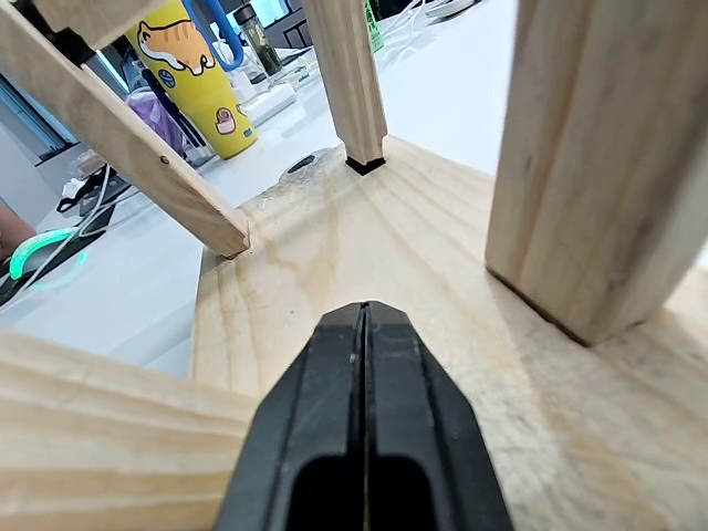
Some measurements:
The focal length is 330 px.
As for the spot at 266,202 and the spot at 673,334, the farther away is the spot at 266,202.
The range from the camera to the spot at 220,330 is 0.143 m.
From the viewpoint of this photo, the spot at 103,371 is 0.074 m away.
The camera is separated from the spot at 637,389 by 0.074 m.
